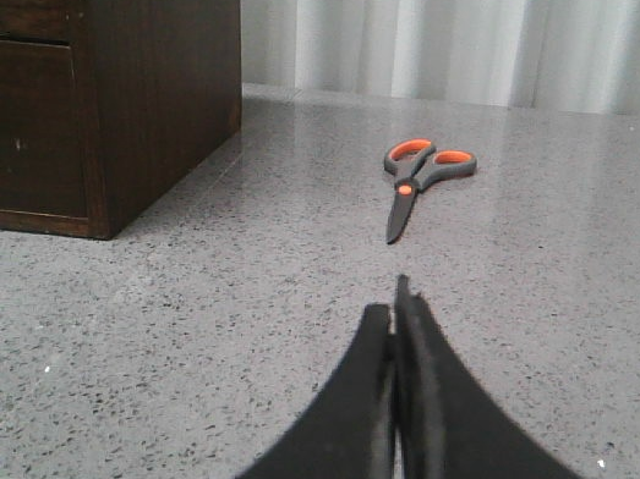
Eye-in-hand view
Report the distance the scissors at x=416, y=182 lies ahead of the fingertips along the gripper's heading.
About 34.2 cm.
Which way should I jog the tool to line it up with the scissors at x=416, y=182, left or right?
My answer: right.
